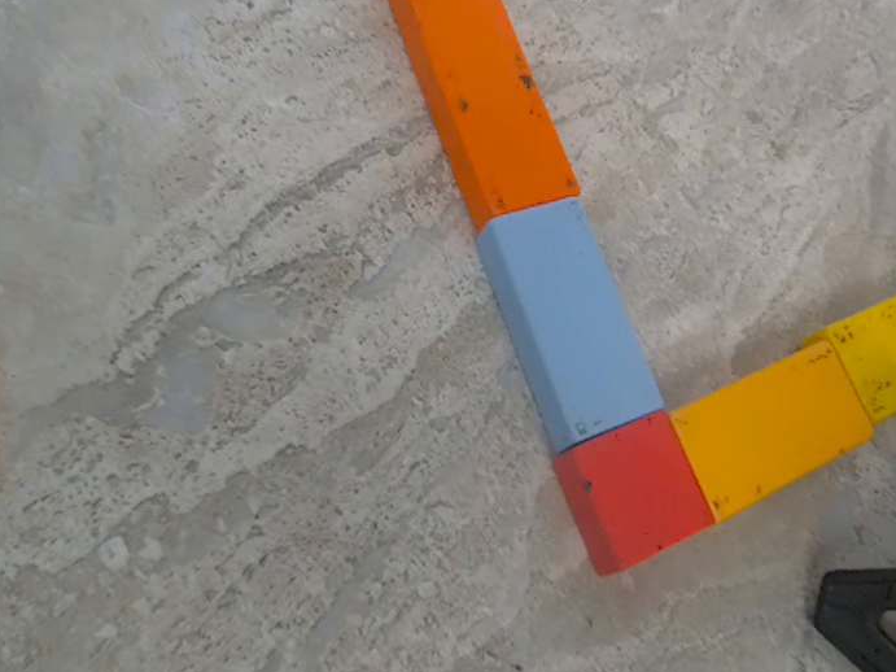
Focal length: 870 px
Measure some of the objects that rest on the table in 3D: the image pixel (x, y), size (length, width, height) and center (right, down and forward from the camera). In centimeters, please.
1. light blue block: [581, 358], [5.9, 3.1, 1.5], [3.0, -0.4, 23.4] cm

